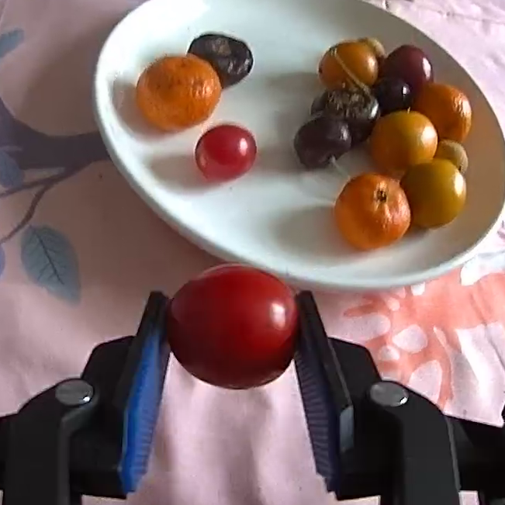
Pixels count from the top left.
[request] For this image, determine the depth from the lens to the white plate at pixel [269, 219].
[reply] About 0.239 m.
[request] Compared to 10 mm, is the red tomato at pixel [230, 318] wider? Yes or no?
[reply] yes
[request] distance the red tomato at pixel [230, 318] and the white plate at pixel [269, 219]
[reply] My estimate is 0.139 m.
